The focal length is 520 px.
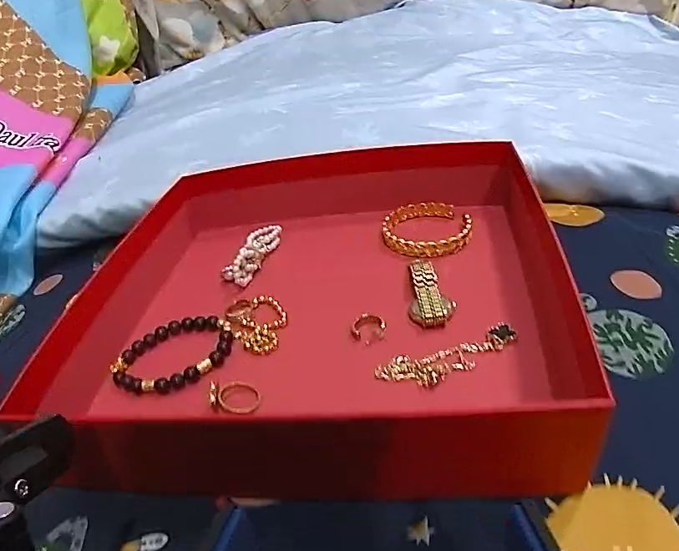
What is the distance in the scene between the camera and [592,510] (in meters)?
0.153

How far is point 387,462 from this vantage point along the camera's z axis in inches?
6.26

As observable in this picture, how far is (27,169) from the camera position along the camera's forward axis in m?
0.453

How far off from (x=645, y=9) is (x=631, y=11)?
0.032 m

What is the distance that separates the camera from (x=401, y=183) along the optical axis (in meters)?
0.357

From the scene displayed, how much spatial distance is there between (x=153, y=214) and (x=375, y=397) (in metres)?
0.204

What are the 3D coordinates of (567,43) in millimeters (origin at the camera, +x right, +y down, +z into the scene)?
(364, -410, 752)

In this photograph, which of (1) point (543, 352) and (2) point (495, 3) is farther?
(2) point (495, 3)

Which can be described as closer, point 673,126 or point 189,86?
point 673,126

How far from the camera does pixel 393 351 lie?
0.244 m

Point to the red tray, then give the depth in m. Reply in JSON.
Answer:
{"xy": [342, 456], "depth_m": 0.160}

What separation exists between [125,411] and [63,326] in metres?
0.055

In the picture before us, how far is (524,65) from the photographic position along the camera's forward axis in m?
0.618

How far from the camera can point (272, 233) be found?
0.347m

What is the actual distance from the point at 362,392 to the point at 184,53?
1.112 meters

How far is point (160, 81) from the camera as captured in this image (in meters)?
0.836

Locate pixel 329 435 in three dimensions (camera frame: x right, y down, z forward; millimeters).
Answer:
(-3, 49, 155)

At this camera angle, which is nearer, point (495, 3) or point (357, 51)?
point (357, 51)
